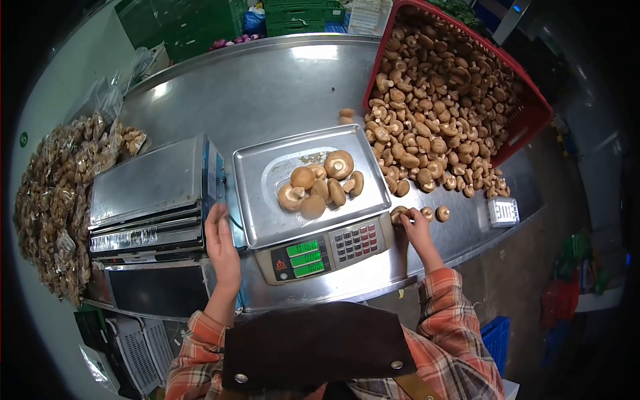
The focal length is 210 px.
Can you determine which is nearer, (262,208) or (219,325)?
(219,325)

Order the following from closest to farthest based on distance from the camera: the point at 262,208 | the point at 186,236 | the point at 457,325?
the point at 457,325 → the point at 186,236 → the point at 262,208

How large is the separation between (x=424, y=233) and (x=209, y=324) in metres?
0.48

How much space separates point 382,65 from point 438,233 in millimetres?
547

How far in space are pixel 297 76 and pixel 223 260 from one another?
71.0 centimetres

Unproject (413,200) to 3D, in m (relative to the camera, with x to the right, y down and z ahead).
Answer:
(0.268, -0.001, 0.578)

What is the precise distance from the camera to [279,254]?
1.467 ft

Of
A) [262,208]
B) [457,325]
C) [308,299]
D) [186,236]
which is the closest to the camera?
[457,325]

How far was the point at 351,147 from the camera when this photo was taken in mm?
495

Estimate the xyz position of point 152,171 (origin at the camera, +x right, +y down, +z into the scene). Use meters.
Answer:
(-0.417, -0.070, 0.366)

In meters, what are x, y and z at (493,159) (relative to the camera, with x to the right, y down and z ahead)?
(0.674, -0.162, 0.597)

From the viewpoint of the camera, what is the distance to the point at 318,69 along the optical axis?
0.71 metres

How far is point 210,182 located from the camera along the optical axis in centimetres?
42.3

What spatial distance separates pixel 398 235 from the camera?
54.6 centimetres

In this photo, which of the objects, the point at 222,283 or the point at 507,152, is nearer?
the point at 222,283

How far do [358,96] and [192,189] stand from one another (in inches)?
26.33

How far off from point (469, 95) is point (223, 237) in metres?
0.82

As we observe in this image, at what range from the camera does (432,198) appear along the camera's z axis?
1.932ft

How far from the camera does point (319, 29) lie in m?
1.50

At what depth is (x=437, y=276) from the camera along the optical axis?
1.203 feet

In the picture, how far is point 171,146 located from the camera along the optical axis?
38.7 cm

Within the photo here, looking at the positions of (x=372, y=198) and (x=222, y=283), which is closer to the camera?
(x=222, y=283)

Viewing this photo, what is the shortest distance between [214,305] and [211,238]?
0.12 m
